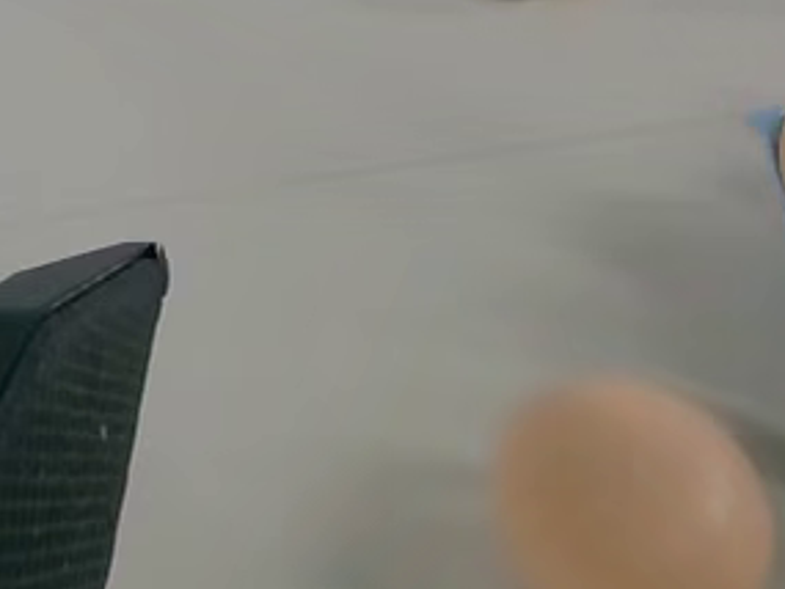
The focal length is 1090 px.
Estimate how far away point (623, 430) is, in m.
0.159
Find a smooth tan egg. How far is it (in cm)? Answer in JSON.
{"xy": [637, 529], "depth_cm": 15.4}
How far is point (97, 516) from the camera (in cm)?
8.4
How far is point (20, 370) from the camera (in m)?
0.070
